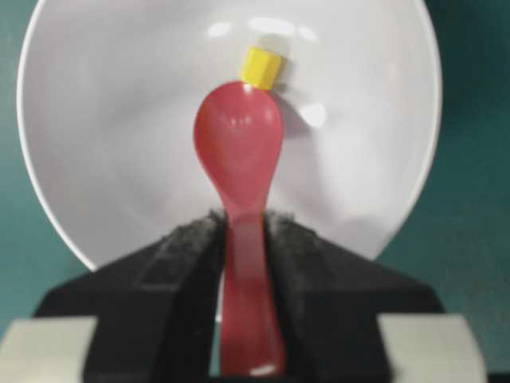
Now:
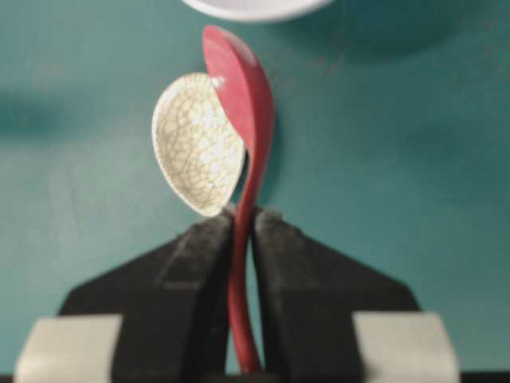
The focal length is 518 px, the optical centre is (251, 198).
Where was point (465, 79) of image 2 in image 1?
hidden
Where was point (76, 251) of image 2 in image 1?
out of view
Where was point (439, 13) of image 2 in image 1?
[414, 265]
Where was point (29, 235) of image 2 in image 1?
out of view
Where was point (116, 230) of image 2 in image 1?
out of view
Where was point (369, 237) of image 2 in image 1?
out of view
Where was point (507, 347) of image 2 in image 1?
out of view
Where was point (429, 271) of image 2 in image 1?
out of view
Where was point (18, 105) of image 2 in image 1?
out of view
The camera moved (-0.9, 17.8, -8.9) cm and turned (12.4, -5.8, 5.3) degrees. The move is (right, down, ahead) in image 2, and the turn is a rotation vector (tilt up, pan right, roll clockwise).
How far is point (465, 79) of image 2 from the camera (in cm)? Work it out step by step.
Same point in image 1: hidden, so can't triangulate
Estimated depth ≈ 29.4 cm
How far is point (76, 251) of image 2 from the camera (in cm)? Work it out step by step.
Same point in image 1: out of view, so can't triangulate
Estimated depth ≈ 37.1 cm
